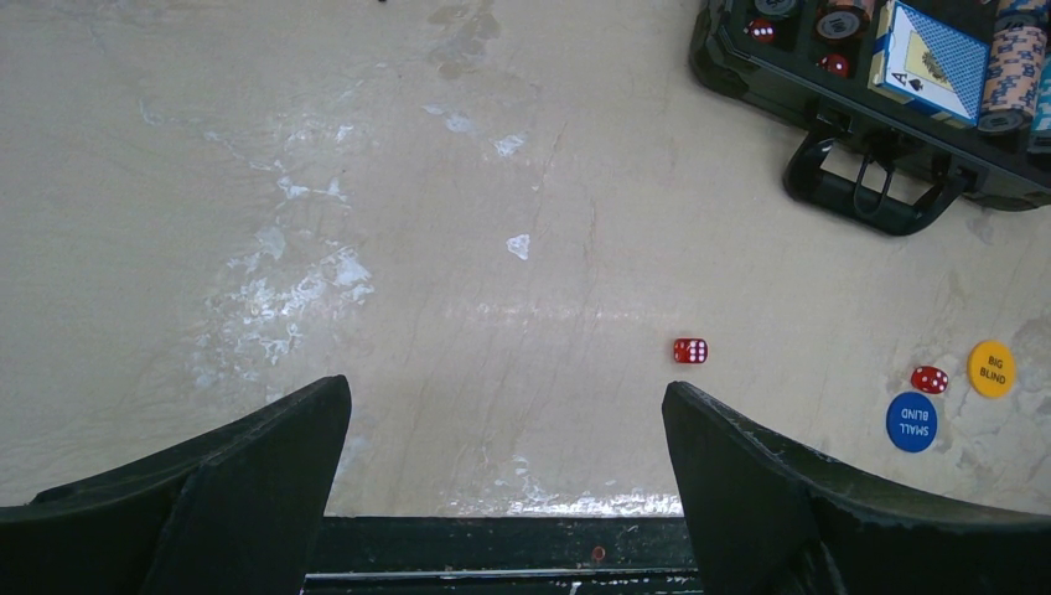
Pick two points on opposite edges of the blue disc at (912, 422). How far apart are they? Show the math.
Physical size ≈ 4.8 cm
Endpoints: (912, 392), (912, 451)
Size in pixels = 451 − 392 = 59 px
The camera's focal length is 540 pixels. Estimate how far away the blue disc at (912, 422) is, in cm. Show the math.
Depth = focal length × physical size / size in pixels = 540 × 4.8 / 59 = 43.9 cm
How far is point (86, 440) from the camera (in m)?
0.296
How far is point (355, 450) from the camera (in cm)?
33.0
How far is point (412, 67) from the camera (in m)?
0.353
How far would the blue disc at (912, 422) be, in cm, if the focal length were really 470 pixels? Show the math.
Depth = focal length × physical size / size in pixels = 470 × 4.8 / 59 = 38.2 cm
